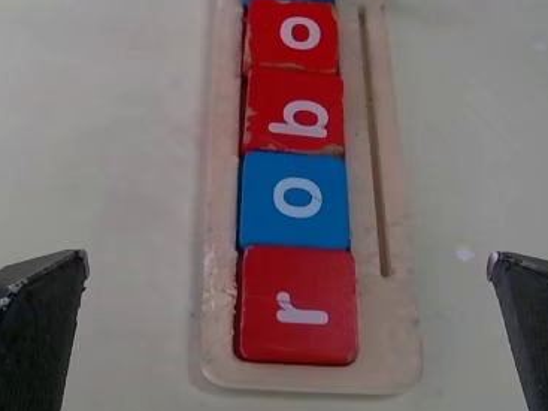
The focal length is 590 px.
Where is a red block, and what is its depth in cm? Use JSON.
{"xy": [297, 293], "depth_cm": 15.4}
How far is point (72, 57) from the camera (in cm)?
19.6
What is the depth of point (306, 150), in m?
0.17
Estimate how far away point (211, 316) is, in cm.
15.8
